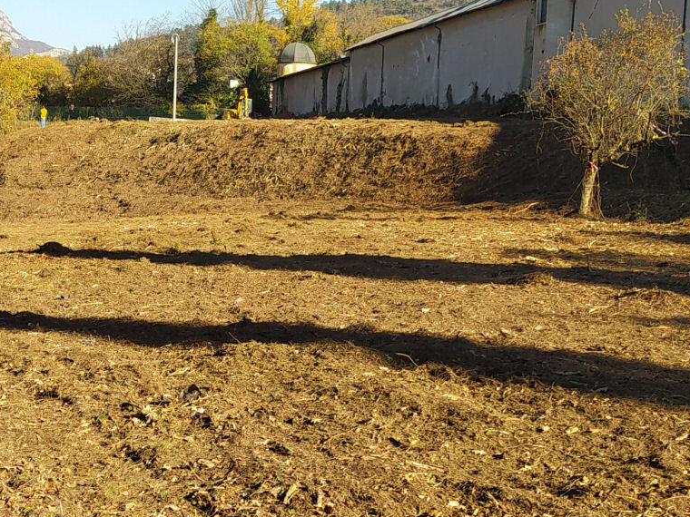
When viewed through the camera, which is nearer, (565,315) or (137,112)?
(565,315)

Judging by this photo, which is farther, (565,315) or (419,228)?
(419,228)

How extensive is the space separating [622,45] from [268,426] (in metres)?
14.7

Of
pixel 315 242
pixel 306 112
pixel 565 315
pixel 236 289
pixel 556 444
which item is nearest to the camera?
pixel 556 444

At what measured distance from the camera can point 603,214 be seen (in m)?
20.8

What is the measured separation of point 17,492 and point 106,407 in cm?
165

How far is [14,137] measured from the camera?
4228cm

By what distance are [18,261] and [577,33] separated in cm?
2514

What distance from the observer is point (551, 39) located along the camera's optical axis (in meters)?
38.0

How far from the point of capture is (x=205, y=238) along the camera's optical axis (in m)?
17.8

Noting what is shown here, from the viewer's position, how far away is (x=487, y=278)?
41.4ft

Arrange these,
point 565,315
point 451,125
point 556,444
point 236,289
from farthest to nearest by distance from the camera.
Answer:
1. point 451,125
2. point 236,289
3. point 565,315
4. point 556,444

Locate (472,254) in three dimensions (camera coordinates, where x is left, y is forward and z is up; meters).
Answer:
(-1.87, 14.99, 0.06)

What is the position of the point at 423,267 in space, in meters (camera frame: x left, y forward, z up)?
(-1.05, 13.65, -0.12)

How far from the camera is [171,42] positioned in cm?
7227

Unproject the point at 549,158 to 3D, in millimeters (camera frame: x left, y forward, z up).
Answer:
(-5146, 25797, 2528)

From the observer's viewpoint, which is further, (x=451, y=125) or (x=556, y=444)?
(x=451, y=125)

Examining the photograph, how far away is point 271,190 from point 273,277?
17.9 metres

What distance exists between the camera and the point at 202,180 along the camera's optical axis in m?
33.2

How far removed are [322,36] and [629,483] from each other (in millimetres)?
70388

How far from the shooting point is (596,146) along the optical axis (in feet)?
64.2

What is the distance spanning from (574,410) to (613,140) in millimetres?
13612

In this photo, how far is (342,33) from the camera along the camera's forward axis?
78217 mm
